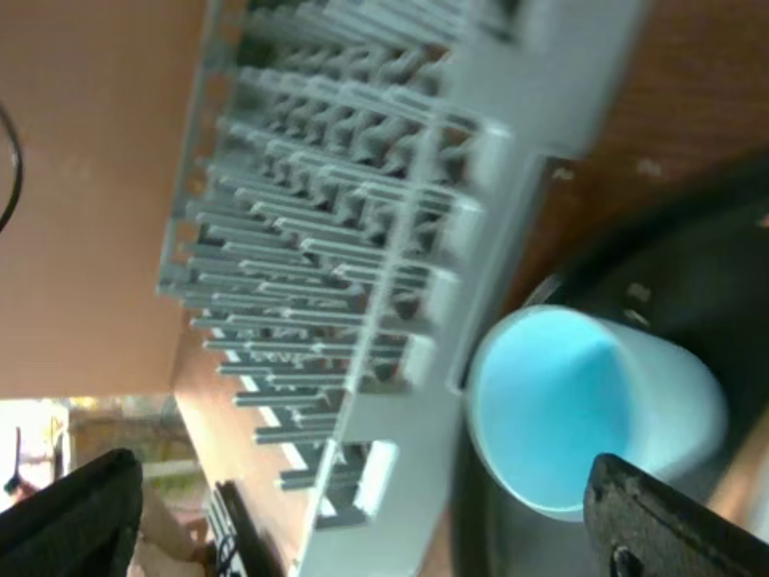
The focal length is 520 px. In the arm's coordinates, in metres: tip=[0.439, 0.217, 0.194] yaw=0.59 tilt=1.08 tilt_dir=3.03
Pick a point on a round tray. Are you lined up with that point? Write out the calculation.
Round tray: at (708, 279)
Spot straight below the gripper: (764, 427)
Error right in the image ≈ -0.015 m
Error up in the image ≈ 0.063 m
Image right, in the arm's axes = (cos(yaw), sin(yaw)) = (cos(0.59), sin(0.59)) = (0.831, 0.556)
Image up, in the arm's axes = (-sin(yaw), cos(yaw)) = (-0.556, 0.831)
Move = error right × image right + error up × image up = -0.015 × (0.831, 0.556) + 0.063 × (-0.556, 0.831) = (-0.047, 0.044) m
Goal = tip + move = (0.439, 0.217) + (-0.047, 0.044) = (0.392, 0.261) m
Length of the move = √((-0.047)² + 0.044²) = 0.064 m
Lined up (within 0.02 m)? 0.064 ≥ 0.02, so no
